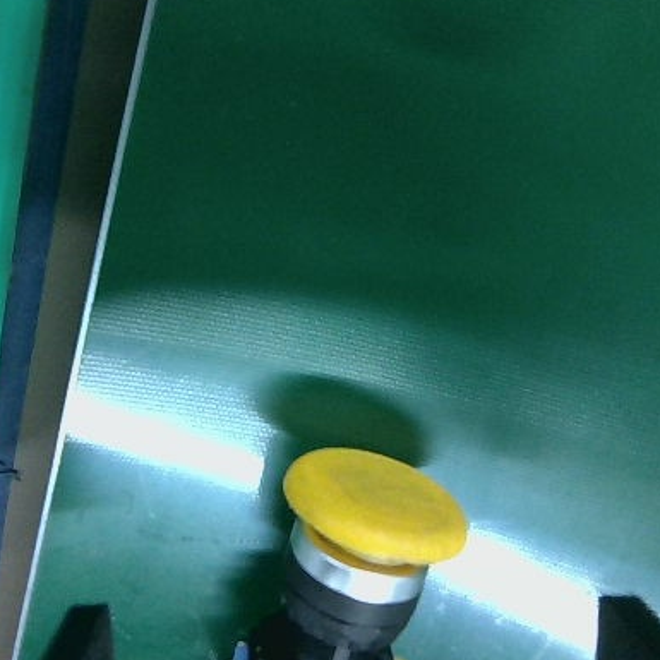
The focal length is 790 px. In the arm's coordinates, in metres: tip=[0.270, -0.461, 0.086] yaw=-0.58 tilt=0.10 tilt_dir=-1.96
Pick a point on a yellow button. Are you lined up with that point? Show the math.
Yellow button: at (364, 501)
Spot straight below the gripper: (347, 609)
Error right in the picture ≈ 0.004 m
Error up in the picture ≈ 0.023 m
Picture right, in the arm's axes = (cos(yaw), sin(yaw)) = (cos(-0.58), sin(-0.58)) = (0.836, -0.548)
Picture up, in the arm's axes = (-sin(yaw), cos(yaw)) = (0.548, 0.836)
Move = error right * picture right + error up * picture up = 0.004 * (0.836, -0.548) + 0.023 * (0.548, 0.836) = (0.016, 0.017) m
Target = tip + move = (0.270, -0.461) + (0.016, 0.017) = (0.286, -0.444) m
Length of the move = sqrt(0.016^2 + 0.017^2) = 0.023 m
Lined up (within 0.02 m)? 0.023 >= 0.02, so no
